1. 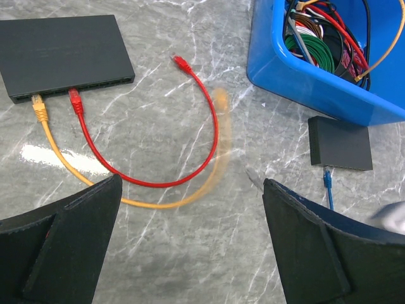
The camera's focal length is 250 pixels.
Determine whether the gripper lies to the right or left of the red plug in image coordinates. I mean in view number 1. Right
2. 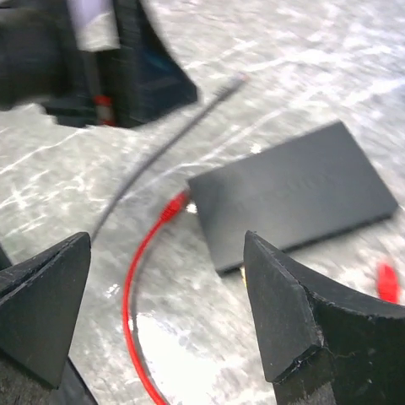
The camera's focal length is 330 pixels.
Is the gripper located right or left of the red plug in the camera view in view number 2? Left
